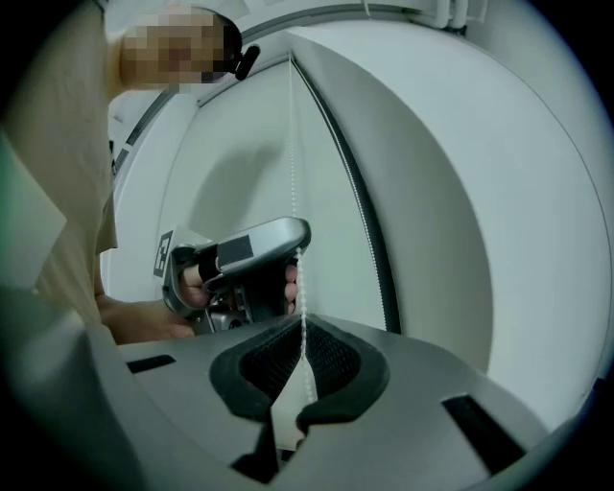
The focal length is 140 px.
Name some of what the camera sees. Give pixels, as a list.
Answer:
- chain [302, 300]

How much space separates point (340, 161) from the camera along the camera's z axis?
0.332 m

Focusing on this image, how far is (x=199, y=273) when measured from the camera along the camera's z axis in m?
0.108

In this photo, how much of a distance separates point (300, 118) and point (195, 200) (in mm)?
474

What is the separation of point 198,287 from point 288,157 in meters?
0.387

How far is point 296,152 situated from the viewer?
0.368 m

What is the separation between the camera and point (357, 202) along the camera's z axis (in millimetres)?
303

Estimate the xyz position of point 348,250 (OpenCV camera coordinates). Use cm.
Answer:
(9.0, 1.2, 28.8)

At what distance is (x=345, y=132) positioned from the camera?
0.323 m

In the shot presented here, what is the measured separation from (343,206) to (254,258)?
0.861 ft

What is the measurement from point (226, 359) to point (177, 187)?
0.798 metres

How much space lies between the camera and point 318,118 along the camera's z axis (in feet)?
1.243

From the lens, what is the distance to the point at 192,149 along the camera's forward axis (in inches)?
22.32

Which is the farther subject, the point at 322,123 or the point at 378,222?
the point at 322,123

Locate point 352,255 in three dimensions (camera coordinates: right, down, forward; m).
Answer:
(0.097, 0.022, 0.284)

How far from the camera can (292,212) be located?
333 millimetres

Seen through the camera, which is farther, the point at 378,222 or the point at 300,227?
the point at 378,222
